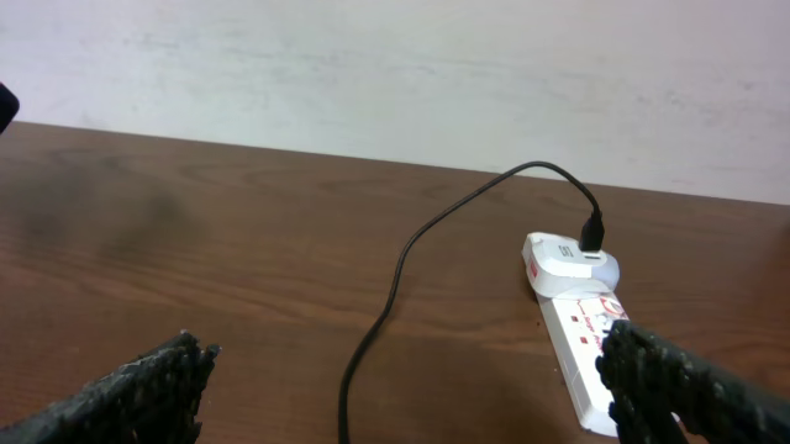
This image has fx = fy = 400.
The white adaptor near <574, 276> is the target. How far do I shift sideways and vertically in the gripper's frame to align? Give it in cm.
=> Right 14.7cm, down 10.4cm
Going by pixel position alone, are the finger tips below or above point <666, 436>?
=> Above
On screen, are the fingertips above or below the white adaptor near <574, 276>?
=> Below
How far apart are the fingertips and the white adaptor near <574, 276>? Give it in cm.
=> Approximately 27.2cm
